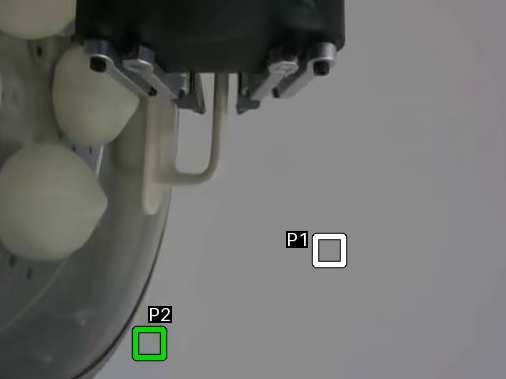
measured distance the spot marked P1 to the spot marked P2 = 0.336m
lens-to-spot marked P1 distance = 0.553m
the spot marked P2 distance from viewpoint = 0.557m
